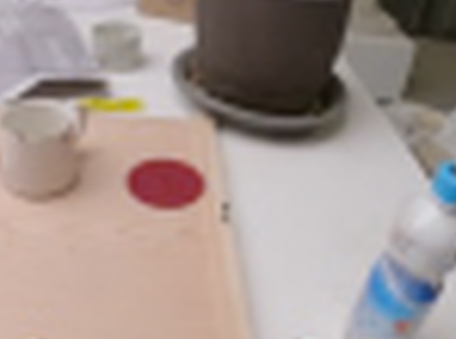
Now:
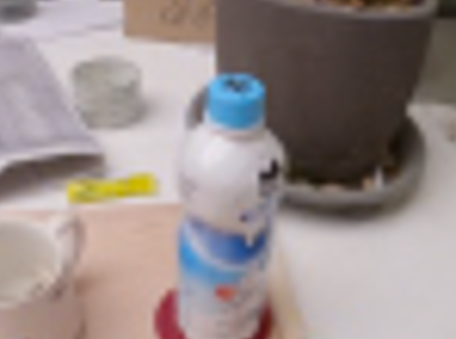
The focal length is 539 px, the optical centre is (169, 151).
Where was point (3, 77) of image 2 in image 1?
[40, 31]
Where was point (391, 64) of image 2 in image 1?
[309, 30]
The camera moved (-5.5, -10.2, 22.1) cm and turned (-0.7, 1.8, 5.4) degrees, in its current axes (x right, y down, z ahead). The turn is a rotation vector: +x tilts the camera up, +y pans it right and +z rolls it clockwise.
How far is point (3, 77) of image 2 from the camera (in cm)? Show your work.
Match in image 1: (40, 31)
Lens distortion: too large to triangulate
Depth ≈ 70.3 cm
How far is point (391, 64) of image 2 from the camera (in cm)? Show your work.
Match in image 1: (309, 30)
Lens distortion: too large to triangulate
Depth ≈ 45.1 cm
